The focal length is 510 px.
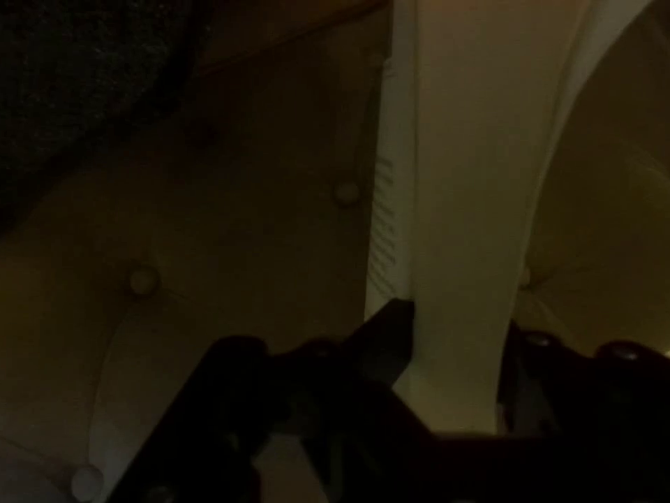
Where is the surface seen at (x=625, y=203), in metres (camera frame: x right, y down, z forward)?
(0.234, -0.039, 0.408)

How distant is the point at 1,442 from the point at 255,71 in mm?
311

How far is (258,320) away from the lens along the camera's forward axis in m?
0.357

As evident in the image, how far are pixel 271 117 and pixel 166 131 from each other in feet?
0.269

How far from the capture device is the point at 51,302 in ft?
1.134

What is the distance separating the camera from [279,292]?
1.200 feet

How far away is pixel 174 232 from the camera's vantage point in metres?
0.372

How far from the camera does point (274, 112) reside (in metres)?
0.415

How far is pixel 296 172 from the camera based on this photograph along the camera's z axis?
1.311 feet

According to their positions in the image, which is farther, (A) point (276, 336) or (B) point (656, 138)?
(B) point (656, 138)

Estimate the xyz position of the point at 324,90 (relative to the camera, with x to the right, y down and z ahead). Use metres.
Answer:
(-0.009, -0.133, 0.422)

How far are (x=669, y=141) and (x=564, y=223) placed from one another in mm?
123

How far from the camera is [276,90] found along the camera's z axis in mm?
416

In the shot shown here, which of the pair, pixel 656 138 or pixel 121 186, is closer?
pixel 121 186

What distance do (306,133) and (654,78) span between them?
30.8 centimetres

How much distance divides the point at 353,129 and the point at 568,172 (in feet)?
0.590

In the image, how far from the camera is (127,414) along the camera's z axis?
1.072 feet

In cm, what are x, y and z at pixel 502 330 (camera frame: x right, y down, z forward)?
(5.0, 2.3, 15.2)

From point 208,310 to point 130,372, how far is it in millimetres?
62

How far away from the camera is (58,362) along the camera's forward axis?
0.337 m

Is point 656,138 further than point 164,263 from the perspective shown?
Yes
